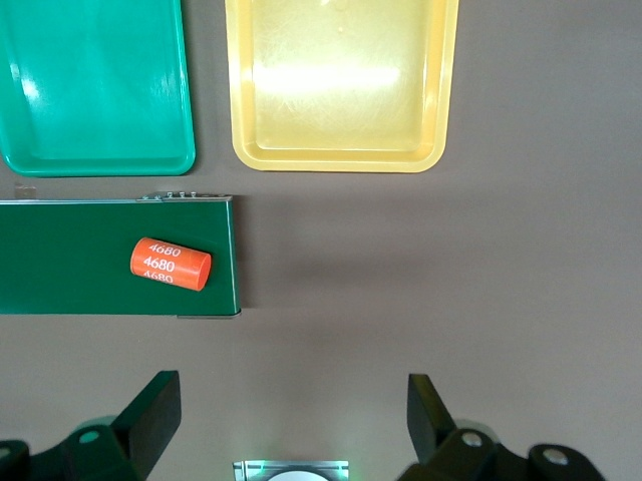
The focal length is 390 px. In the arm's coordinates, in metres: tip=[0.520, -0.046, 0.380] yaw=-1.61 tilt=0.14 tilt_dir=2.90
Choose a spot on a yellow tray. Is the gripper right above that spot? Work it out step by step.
Yellow tray: at (339, 82)
Where the gripper would land: (320, 214)
Error right in the image ≈ 0.024 m
Error up in the image ≈ 0.169 m
Image right, in the arm's axes = (cos(yaw), sin(yaw)) = (cos(-1.61), sin(-1.61)) = (-0.039, -0.999)
Image up, in the arm's axes = (-sin(yaw), cos(yaw)) = (0.999, -0.039)
Move = error right * image right + error up * image up = 0.024 * (-0.039, -0.999) + 0.169 * (0.999, -0.039) = (0.168, -0.031) m
New position = tip + move = (0.520, -0.046) + (0.168, -0.031) = (0.688, -0.077) m
Distance to move = sqrt(0.168^2 + (-0.031)^2) = 0.171 m
Lined up (within 0.02 m)? 0.171 >= 0.02, so no
